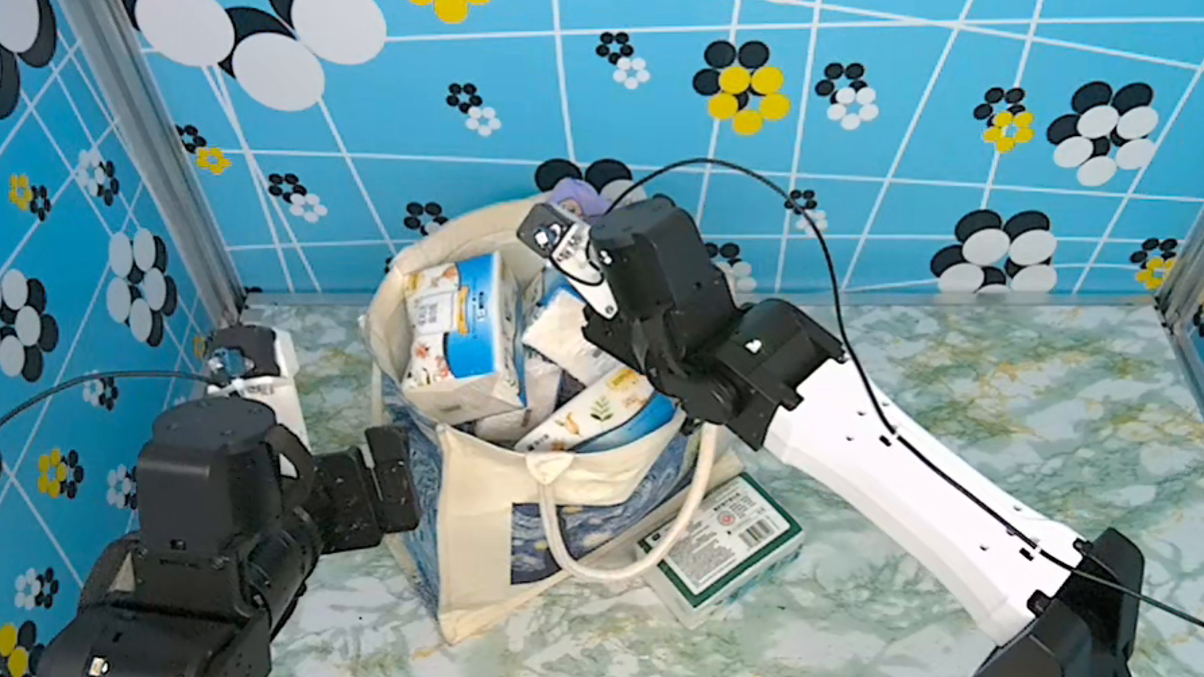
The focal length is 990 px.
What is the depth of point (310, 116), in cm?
106.9
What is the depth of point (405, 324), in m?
0.850
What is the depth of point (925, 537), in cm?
55.8
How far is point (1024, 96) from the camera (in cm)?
105.4
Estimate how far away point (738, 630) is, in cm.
95.3
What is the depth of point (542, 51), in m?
1.011
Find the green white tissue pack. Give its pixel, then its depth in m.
(743, 532), 0.954 m
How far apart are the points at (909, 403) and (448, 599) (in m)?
0.557
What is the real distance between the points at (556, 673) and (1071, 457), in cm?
59.6
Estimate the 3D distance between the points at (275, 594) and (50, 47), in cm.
68.6
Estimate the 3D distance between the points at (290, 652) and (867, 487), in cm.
62.2
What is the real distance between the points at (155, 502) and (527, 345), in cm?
44.1
